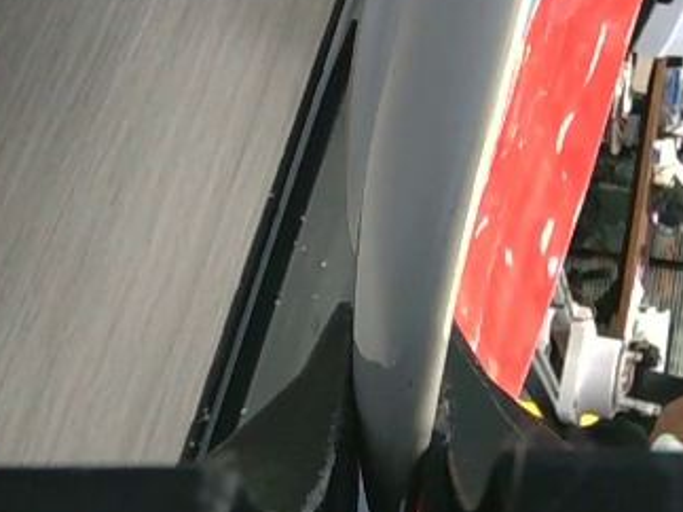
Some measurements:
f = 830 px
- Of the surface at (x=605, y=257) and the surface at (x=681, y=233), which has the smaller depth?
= surface at (x=605, y=257)
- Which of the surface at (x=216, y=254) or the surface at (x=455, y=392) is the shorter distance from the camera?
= surface at (x=455, y=392)
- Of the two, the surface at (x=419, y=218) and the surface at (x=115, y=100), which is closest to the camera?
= surface at (x=419, y=218)
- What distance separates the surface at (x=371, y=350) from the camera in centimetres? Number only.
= 9.4
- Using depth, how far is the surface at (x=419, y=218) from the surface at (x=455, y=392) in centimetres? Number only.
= 2.5
